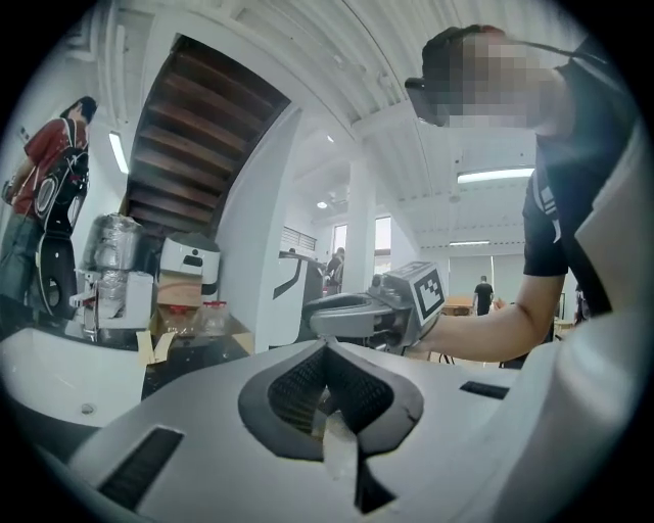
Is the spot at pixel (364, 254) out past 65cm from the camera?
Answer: Yes.
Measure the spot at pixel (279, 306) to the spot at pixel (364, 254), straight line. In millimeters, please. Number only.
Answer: 884
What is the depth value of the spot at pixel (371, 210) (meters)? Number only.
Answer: 1.555
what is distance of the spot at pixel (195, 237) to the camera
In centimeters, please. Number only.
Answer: 108.3
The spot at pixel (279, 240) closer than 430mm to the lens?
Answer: No.
